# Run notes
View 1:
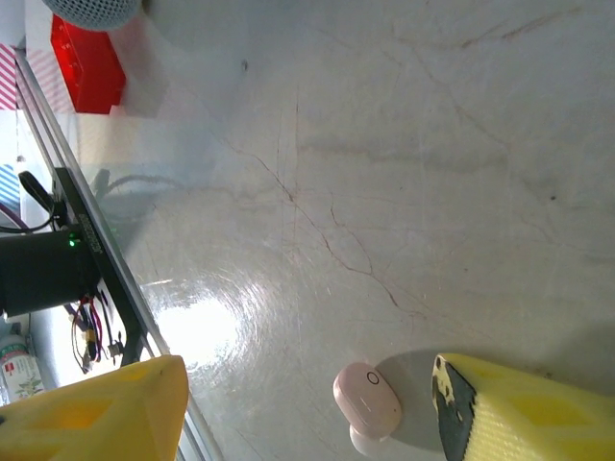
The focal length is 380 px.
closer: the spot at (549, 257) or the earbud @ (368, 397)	spot at (549, 257)
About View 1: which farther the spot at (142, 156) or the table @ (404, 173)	spot at (142, 156)
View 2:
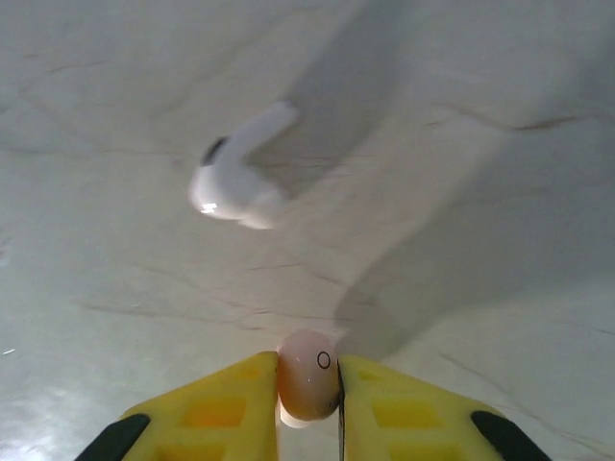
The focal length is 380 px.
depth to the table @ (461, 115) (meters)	0.085
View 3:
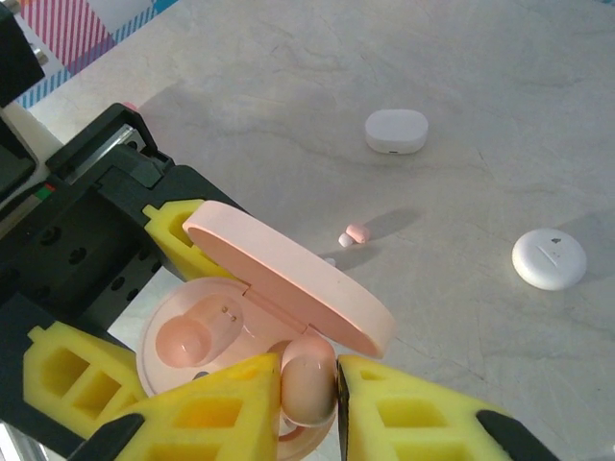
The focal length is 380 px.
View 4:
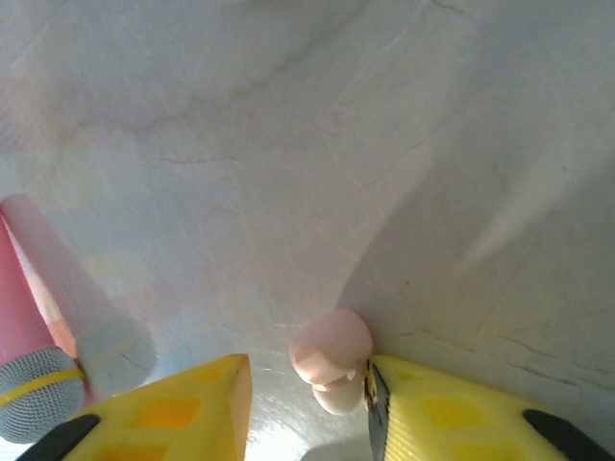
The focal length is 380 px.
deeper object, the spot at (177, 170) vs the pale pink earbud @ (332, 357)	spot at (177, 170)
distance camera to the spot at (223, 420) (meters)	0.064
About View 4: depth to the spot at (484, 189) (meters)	0.067
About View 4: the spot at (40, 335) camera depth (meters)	0.247
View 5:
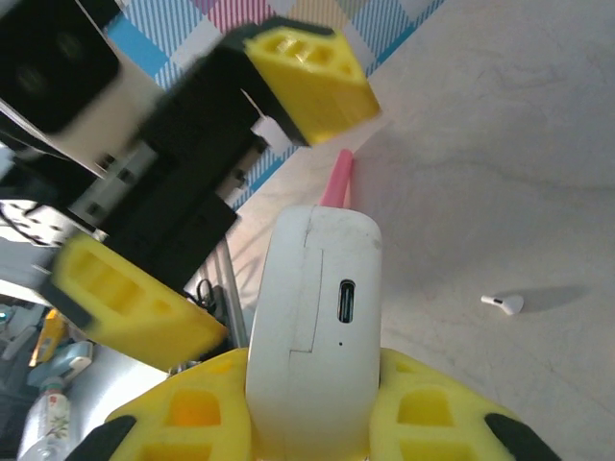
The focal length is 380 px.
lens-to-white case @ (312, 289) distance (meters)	0.075
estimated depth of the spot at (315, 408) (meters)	0.066
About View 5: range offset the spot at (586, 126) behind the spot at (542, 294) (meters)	0.049
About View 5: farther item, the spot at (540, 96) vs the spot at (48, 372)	spot at (48, 372)
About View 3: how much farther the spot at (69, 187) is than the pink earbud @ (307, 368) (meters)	0.029
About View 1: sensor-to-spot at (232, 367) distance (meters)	0.181
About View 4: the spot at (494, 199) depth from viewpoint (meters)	0.066
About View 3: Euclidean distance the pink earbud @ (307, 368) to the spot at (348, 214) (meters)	0.272
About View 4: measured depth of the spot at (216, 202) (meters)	0.116
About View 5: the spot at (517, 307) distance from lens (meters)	0.289
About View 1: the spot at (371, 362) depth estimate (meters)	0.118
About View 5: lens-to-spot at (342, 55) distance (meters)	0.143
